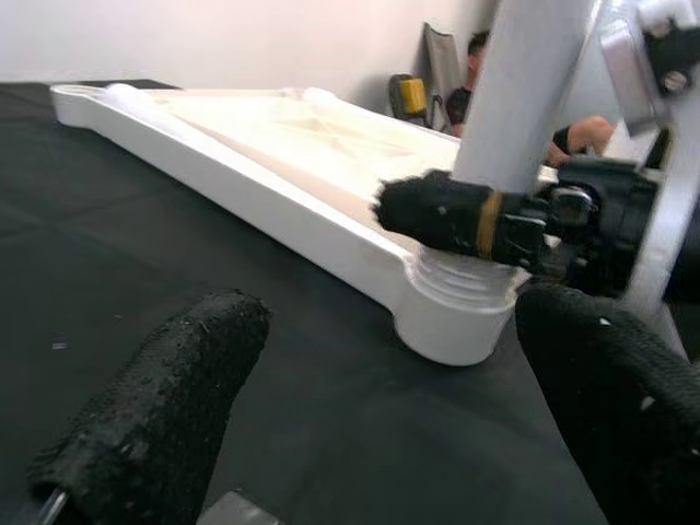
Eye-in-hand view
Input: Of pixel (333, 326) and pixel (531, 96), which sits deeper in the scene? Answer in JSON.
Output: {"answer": "pixel (333, 326)"}
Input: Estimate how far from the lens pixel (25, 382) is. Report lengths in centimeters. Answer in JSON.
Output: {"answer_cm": 19.3}
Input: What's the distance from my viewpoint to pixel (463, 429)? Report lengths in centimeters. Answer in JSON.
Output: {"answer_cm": 22.3}
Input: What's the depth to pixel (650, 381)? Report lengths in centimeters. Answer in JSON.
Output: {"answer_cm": 6.3}
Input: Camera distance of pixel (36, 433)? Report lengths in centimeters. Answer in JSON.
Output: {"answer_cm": 17.6}
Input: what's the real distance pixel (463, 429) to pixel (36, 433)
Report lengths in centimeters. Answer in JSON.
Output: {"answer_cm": 18.7}
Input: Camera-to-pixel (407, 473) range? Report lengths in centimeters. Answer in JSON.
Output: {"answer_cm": 19.4}
